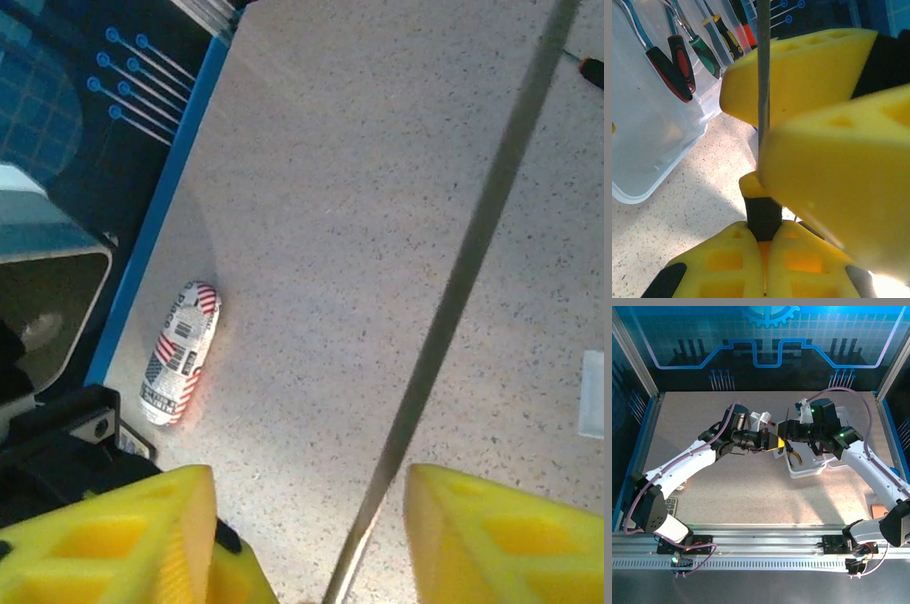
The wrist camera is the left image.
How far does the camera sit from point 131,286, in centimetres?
71.2 centimetres.
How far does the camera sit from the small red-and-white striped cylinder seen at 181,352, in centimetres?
53.1 centimetres.
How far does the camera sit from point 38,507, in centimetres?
11.6 centimetres.
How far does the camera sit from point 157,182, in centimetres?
76.3 centimetres.
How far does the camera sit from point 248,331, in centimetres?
51.4 centimetres.
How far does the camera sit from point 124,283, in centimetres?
72.6 centimetres.
